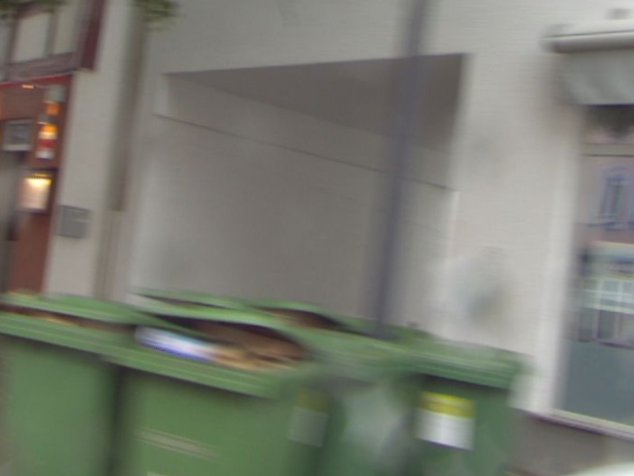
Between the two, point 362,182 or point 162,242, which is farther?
point 362,182

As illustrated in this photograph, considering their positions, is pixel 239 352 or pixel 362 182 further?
pixel 362 182

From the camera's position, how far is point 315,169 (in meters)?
12.4

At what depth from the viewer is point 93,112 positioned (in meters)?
11.0

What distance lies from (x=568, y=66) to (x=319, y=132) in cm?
536

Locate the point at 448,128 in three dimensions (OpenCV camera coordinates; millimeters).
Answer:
(1557, -1271, 11745)

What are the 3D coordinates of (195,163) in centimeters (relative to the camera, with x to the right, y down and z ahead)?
(-142, -83, 1107)

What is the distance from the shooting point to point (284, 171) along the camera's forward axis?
12.0m

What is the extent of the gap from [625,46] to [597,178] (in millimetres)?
1129

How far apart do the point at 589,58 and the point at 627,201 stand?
9.43 ft

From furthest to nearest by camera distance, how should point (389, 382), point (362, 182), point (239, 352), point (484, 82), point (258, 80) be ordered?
point (362, 182)
point (258, 80)
point (484, 82)
point (389, 382)
point (239, 352)

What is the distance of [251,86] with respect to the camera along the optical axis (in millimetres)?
10632

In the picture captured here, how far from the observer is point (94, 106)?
11.0 meters

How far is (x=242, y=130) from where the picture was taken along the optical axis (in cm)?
1140

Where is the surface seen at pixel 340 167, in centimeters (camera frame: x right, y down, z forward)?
(29, -90, 1271)

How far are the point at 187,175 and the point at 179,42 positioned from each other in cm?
148

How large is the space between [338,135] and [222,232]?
2.18 metres

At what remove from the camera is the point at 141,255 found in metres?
10.6

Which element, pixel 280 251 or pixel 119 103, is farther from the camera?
pixel 280 251

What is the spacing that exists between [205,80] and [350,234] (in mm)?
3291

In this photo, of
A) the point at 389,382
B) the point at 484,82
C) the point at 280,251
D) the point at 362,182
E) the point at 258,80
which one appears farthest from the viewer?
the point at 362,182

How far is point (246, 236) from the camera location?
11668 millimetres

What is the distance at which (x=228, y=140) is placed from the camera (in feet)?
37.2
